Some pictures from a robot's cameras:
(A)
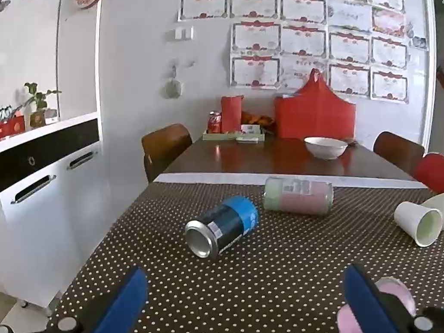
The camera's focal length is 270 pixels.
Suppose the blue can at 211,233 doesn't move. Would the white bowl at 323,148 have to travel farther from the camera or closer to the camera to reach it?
closer
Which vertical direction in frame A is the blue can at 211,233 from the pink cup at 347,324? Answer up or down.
up
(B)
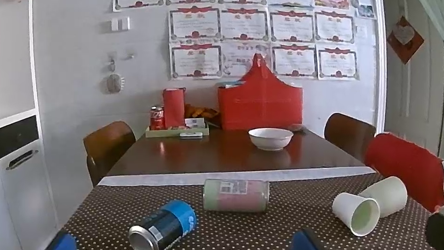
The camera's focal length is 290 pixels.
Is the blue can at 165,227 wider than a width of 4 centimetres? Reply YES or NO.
YES
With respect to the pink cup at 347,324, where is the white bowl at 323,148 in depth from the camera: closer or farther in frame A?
farther
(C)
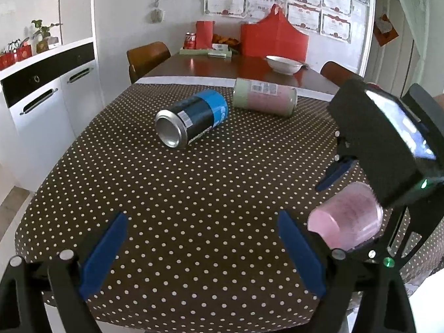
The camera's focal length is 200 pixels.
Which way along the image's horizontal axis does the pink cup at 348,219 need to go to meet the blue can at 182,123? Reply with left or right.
left
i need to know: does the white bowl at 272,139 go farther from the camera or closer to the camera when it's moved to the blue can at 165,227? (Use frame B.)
closer
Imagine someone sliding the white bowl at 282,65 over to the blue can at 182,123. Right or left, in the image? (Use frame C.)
left
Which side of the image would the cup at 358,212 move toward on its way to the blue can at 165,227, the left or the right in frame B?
left
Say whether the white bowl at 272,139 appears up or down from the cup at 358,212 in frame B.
up
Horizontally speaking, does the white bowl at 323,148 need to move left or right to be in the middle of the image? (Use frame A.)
left
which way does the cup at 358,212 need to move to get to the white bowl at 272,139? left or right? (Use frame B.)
left
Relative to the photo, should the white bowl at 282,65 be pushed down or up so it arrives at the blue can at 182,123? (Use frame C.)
down
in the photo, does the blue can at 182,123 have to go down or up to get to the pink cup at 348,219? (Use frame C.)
down
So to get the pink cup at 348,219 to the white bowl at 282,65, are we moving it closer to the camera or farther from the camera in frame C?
farther
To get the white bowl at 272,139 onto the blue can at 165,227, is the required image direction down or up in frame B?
down
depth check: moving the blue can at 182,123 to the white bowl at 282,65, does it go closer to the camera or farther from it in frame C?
farther
